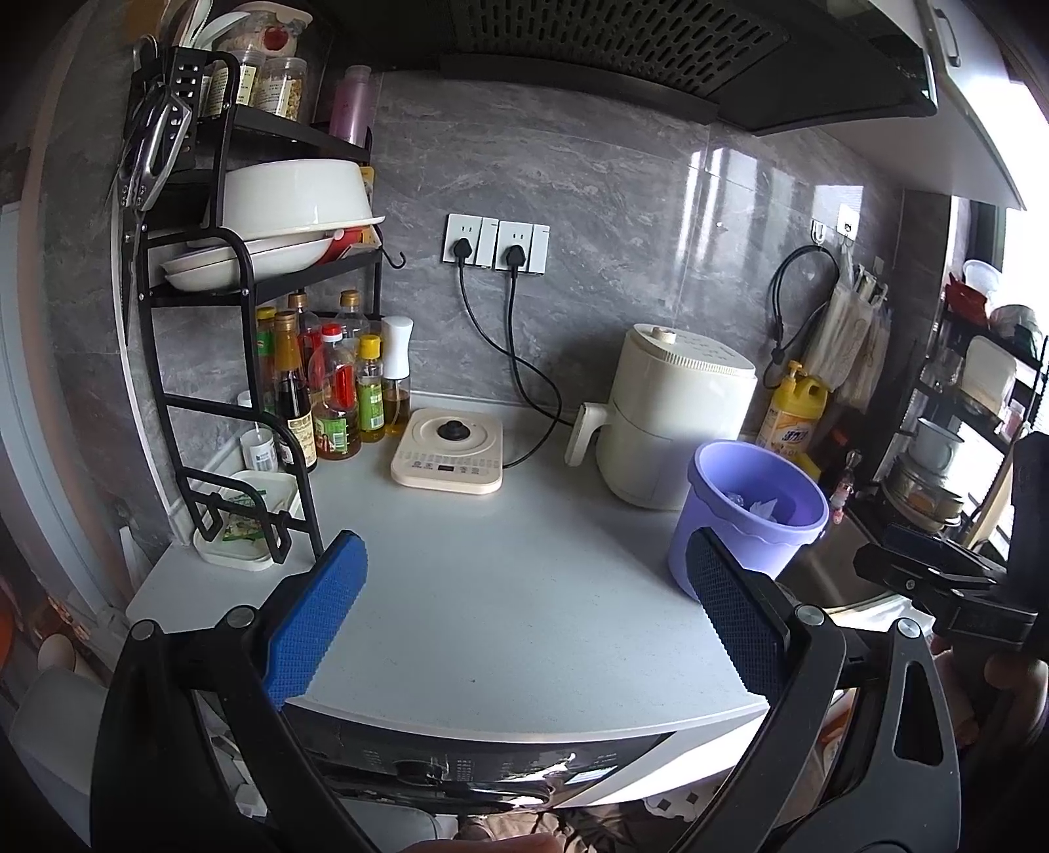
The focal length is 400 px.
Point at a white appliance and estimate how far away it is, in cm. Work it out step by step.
Location: (446, 451)
Endpoints: (399, 445), (501, 456)
Size in the image = sqrt((501 - 399)^2 + (456 - 445)^2) = 103 px
True size: about 16.9 cm
Depth = focal length * true size / size in the image = 400 * 16.9 / 103 = 65.6 cm
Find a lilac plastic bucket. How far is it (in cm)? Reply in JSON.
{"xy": [745, 469], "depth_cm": 51.4}
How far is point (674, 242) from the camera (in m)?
0.643
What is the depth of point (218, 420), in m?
0.468
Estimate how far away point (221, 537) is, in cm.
38.4
